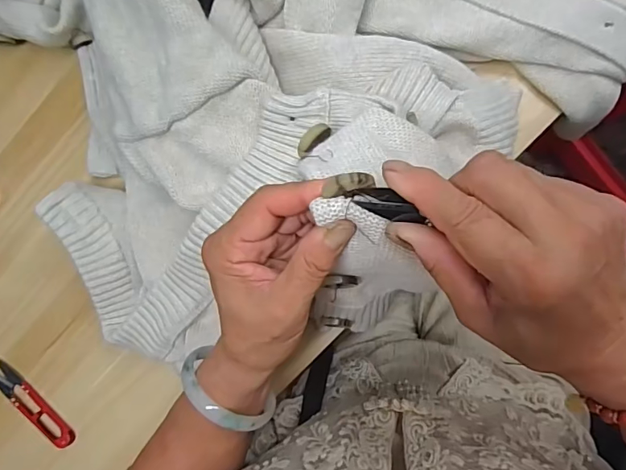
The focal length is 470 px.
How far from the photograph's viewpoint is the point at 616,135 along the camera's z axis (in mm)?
1033

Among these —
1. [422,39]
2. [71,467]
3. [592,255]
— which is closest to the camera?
[592,255]

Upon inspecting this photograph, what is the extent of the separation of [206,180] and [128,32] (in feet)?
0.362

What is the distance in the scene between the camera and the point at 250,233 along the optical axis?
0.250 metres

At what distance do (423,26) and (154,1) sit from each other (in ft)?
0.671

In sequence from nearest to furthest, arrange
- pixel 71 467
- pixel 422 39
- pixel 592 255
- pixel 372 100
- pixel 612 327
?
pixel 592 255
pixel 612 327
pixel 372 100
pixel 422 39
pixel 71 467

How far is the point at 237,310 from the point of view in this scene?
0.254m

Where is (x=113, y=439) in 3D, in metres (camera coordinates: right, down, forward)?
(-0.204, 0.209, 0.469)

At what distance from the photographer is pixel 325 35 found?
0.346 meters

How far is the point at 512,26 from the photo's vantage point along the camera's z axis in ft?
1.261

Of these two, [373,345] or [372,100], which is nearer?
[372,100]

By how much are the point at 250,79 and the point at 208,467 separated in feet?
0.889

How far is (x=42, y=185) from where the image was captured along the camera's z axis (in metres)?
0.482

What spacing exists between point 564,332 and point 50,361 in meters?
0.478

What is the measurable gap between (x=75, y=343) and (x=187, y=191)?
238 millimetres

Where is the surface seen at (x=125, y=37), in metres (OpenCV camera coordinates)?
(-0.128, -0.134, 0.335)

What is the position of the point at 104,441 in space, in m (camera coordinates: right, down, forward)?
(-0.213, 0.212, 0.469)

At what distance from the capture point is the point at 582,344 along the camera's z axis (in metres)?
0.208

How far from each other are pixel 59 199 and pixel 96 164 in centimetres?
6.0

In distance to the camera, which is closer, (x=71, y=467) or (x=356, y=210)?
(x=356, y=210)

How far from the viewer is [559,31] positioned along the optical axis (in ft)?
1.236

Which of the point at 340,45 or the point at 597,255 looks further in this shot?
the point at 340,45

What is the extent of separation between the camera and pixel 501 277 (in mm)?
191
